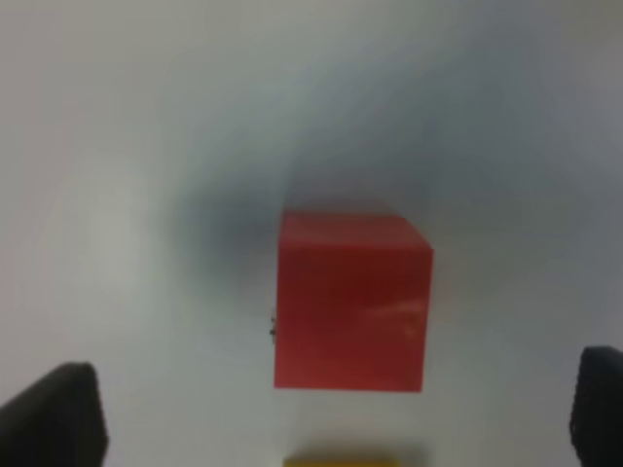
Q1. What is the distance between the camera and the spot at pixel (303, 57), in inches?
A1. about 7.2 in

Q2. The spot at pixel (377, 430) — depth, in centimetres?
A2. about 20.5 cm

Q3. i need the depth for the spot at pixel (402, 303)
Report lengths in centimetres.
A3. about 15.4 cm

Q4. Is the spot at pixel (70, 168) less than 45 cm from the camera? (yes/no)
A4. yes

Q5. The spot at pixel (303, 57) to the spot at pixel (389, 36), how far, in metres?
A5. about 0.027 m

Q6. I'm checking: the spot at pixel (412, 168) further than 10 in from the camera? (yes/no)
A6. no

